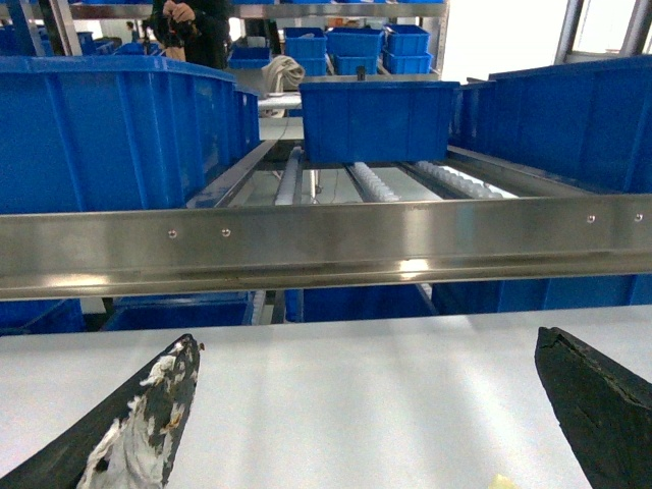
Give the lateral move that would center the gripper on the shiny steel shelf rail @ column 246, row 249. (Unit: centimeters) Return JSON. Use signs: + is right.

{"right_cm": -10.4}

